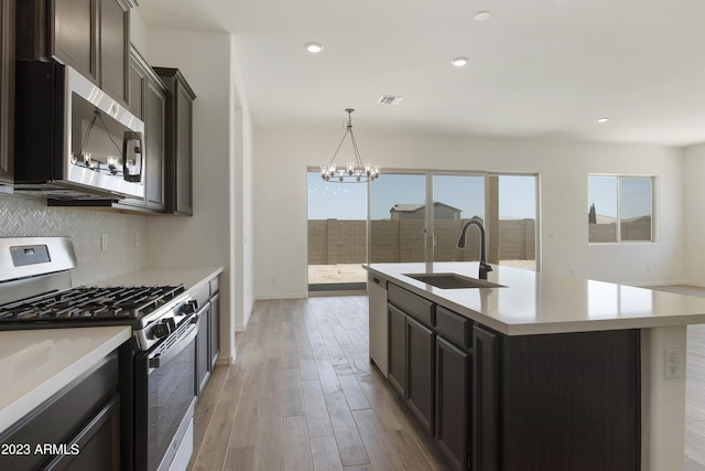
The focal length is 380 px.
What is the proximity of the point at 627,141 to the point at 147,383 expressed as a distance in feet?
30.0

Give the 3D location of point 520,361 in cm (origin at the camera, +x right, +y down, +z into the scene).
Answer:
(63, 47, 142)

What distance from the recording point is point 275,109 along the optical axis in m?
5.60

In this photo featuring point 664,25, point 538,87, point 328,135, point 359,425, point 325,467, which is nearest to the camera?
point 325,467

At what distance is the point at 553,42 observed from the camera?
3586 millimetres

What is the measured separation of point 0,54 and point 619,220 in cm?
957

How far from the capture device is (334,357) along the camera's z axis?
11.6 ft

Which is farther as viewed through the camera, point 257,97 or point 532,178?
point 532,178

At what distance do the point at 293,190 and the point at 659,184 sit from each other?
7.54 m

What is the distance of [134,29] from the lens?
9.81 feet

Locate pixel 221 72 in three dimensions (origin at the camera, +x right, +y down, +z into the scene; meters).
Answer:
(-1.16, -1.45, 3.39)

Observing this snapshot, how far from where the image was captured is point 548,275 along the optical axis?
262 centimetres

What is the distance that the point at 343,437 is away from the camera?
2.19 metres

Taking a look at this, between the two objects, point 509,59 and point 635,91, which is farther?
point 635,91

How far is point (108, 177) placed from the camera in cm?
166

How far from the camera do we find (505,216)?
7598 millimetres

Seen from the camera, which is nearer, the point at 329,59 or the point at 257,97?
the point at 329,59

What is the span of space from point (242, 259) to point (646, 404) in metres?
3.77

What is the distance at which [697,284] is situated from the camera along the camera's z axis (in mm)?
7840

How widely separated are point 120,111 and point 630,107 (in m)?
6.44

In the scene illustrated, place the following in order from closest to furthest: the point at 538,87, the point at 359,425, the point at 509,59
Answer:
the point at 359,425
the point at 509,59
the point at 538,87

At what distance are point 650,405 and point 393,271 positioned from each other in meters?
1.68

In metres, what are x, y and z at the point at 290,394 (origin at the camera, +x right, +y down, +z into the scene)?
(-0.45, 1.15, 2.77)
